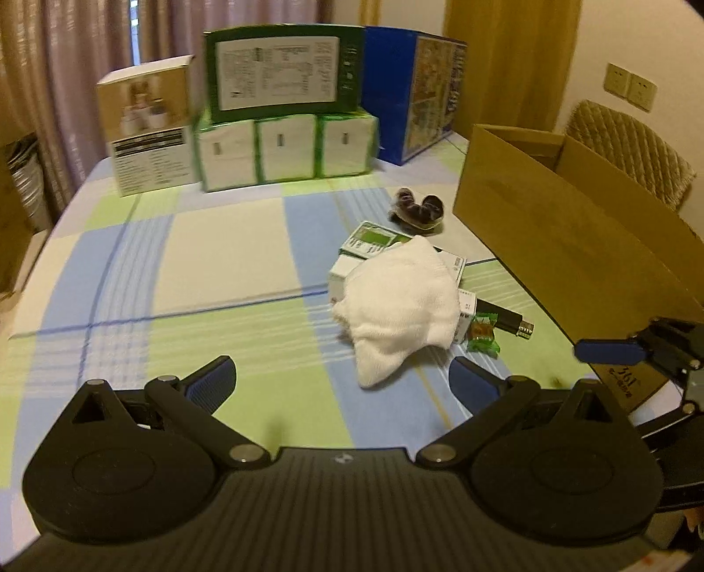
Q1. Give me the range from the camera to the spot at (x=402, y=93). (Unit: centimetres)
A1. 43.8

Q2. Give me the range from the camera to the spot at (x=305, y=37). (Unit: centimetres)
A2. 32.3

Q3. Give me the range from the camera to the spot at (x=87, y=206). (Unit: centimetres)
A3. 39.1

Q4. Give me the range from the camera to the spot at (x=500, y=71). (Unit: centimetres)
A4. 65.2

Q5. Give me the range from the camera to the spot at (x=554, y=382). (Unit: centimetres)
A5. 24.2

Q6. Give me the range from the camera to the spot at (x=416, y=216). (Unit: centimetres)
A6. 36.3

